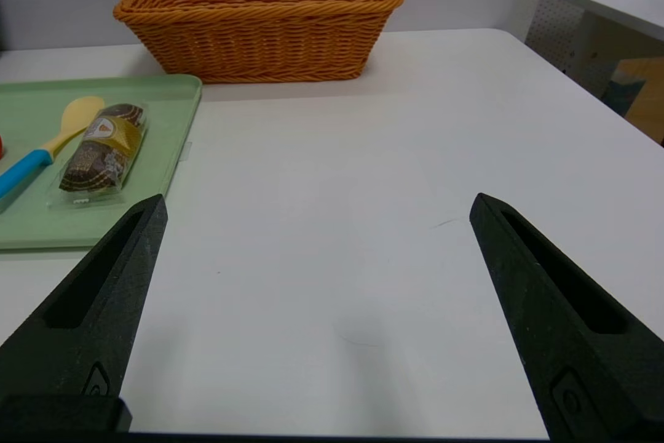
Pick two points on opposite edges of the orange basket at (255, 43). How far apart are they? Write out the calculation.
Actual size ≈ 24.4 cm
Edges: (141, 42), (375, 42)
Size in pixels = 375 − 141 = 234 px
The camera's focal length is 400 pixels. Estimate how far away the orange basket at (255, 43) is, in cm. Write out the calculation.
Distance = focal length × actual size / size in pixels = 400 × 24.4 / 234 = 41.7 cm
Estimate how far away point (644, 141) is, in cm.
33.8
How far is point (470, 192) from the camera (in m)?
0.293
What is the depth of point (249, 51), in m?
0.420
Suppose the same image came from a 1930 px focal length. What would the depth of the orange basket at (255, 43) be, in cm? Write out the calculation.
Distance = focal length × actual size / size in pixels = 1930 × 24.4 / 234 = 201.2 cm
